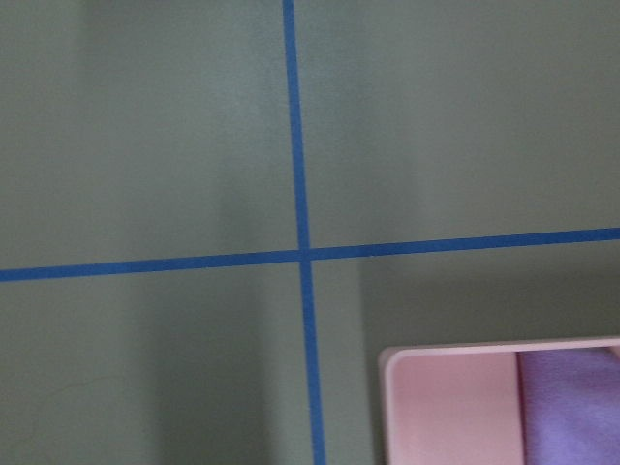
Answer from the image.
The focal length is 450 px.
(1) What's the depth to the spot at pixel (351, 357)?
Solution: 0.371 metres
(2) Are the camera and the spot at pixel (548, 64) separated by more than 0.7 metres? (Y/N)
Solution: N
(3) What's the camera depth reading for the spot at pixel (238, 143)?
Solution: 0.400 metres
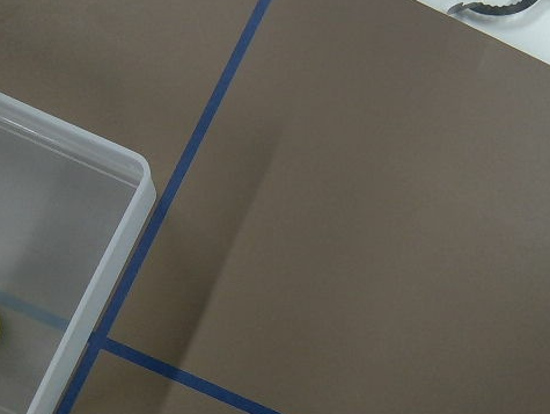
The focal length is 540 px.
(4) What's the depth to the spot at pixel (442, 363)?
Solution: 0.473 metres
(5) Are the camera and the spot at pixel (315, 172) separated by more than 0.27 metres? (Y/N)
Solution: Y
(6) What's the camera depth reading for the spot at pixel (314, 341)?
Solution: 0.467 metres
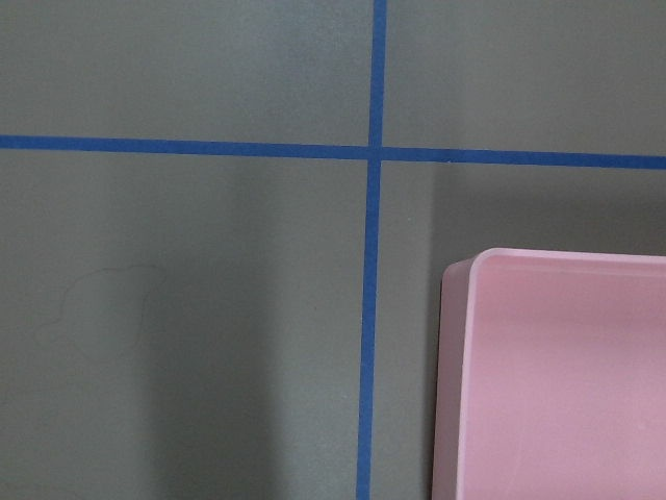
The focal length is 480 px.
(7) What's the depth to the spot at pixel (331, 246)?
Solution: 0.362 metres
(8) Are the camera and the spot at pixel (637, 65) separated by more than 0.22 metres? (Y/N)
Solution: Y
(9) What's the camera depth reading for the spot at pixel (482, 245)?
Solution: 0.363 metres
